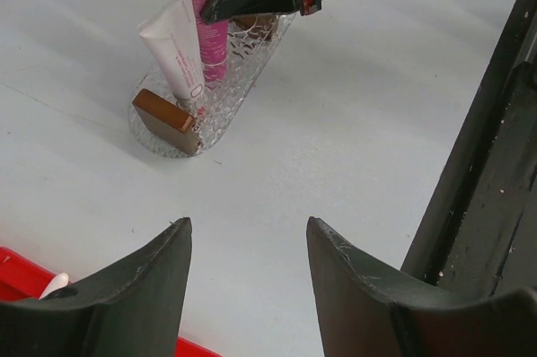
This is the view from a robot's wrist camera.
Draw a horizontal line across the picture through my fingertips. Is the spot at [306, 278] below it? yes
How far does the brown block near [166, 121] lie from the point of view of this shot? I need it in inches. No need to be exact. 13
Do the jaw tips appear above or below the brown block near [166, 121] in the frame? below
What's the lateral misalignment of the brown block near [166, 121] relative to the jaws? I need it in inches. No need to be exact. left by 3
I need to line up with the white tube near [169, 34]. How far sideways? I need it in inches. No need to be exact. left by 2
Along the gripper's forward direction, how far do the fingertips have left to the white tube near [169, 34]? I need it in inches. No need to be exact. 7
